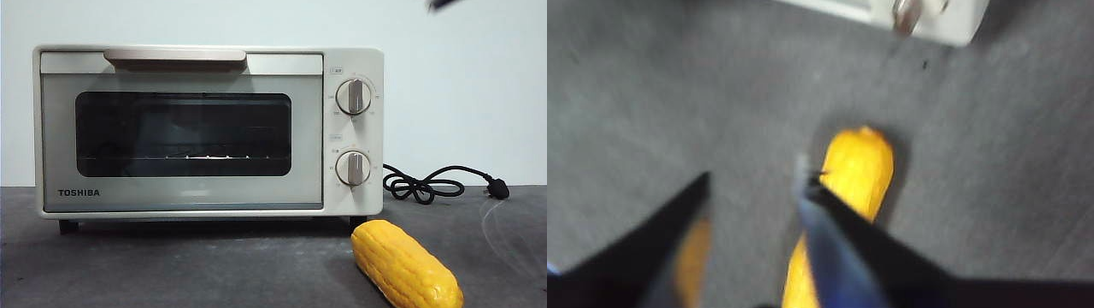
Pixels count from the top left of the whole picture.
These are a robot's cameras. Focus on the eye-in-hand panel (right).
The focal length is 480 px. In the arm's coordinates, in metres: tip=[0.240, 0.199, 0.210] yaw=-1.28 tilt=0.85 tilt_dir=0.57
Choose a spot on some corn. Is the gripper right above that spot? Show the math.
Corn: at (858, 162)
Where the gripper would land: (847, 261)
Error right in the image: about 0.014 m
Error up in the image: about 0.054 m
Image right, in the arm's axes = (cos(yaw), sin(yaw)) = (cos(-1.28), sin(-1.28)) = (0.287, -0.958)
Image up, in the arm's axes = (-sin(yaw), cos(yaw)) = (0.958, 0.287)
Move = error right * image right + error up * image up = 0.014 * (0.287, -0.958) + 0.054 * (0.958, 0.287) = (0.056, 0.002) m
New position = tip + move = (0.240, 0.199) + (0.056, 0.002) = (0.296, 0.201) m
Distance to move = sqrt(0.056^2 + 0.002^2) = 0.056 m
Lined up (within 0.02 m)? 0.056 >= 0.02, so no
